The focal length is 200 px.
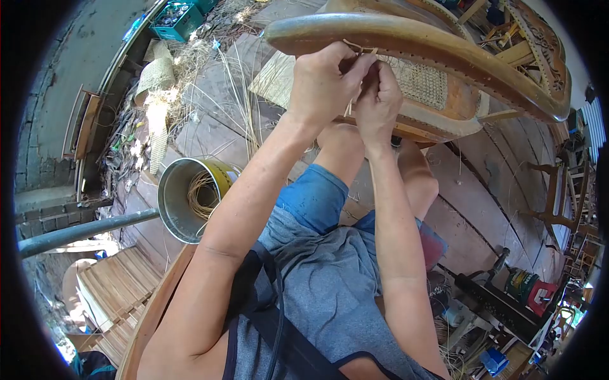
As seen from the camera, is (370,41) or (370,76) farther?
(370,76)

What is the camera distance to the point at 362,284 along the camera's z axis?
0.377 metres

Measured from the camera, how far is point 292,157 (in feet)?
0.760

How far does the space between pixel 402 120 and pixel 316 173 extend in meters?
0.219

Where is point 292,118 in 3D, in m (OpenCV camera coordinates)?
(-0.024, -0.089, 0.225)

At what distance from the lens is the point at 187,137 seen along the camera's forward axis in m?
0.855

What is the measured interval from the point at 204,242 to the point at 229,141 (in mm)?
727

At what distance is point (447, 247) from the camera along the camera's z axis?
0.875 meters

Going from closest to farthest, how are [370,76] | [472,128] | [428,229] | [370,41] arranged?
[370,41], [370,76], [472,128], [428,229]

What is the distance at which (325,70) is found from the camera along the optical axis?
17.5 centimetres

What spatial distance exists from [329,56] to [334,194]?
0.948 ft

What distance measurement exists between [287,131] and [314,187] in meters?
0.204

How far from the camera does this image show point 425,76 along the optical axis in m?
0.436

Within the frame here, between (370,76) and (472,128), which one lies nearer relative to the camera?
(370,76)

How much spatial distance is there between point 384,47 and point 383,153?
0.147 m

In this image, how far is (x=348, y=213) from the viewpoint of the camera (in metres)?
0.891

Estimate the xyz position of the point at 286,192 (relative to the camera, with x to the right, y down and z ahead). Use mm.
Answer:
(-62, 4, 461)

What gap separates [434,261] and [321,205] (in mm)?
905

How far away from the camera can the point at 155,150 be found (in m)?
1.059

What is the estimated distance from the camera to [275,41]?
0.596 feet

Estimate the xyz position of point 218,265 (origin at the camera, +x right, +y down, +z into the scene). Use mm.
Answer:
(-118, 95, 213)

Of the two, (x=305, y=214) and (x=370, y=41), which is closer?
(x=370, y=41)

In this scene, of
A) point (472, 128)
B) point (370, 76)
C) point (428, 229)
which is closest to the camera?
point (370, 76)
